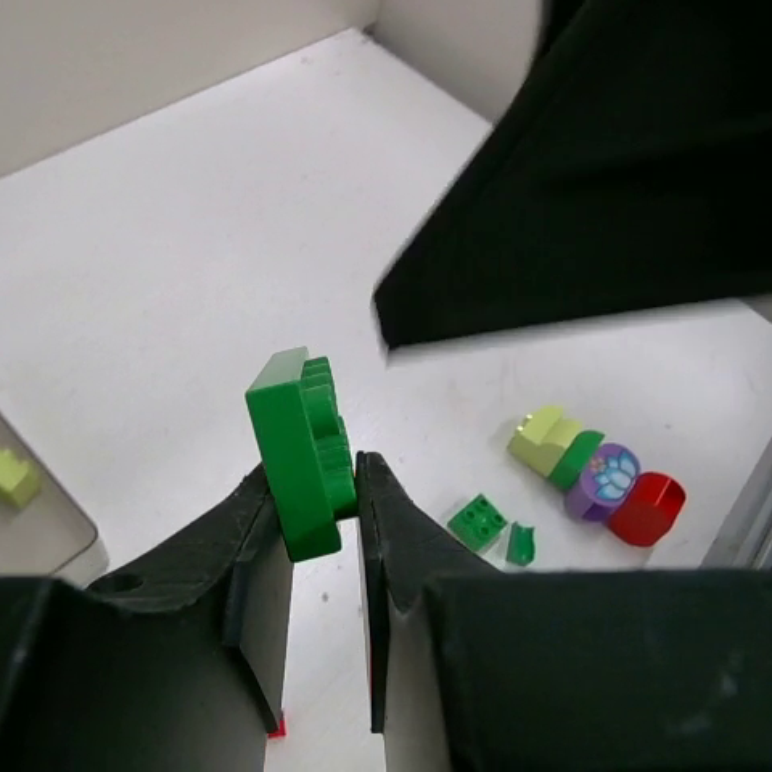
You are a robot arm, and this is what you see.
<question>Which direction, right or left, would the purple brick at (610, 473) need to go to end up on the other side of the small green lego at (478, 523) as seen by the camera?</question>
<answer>Left.</answer>
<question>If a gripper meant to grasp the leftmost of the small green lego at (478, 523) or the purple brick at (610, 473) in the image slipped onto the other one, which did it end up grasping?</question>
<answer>The purple brick.</answer>
